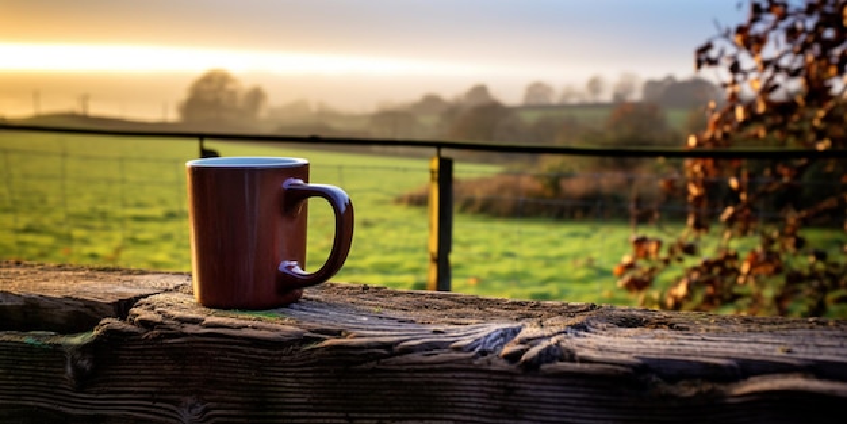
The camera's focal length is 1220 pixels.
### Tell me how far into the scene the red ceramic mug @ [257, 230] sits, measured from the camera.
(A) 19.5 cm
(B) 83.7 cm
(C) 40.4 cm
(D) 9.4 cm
(B) 83.7 cm

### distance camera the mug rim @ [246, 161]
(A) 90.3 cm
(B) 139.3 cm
(A) 90.3 cm

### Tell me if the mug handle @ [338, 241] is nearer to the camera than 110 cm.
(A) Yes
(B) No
(A) Yes

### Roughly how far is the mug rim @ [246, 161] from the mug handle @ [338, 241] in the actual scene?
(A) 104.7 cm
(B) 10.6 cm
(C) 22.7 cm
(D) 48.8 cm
(B) 10.6 cm

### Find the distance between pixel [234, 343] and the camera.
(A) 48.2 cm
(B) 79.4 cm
(B) 79.4 cm

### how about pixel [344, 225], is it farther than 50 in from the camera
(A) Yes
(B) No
(B) No

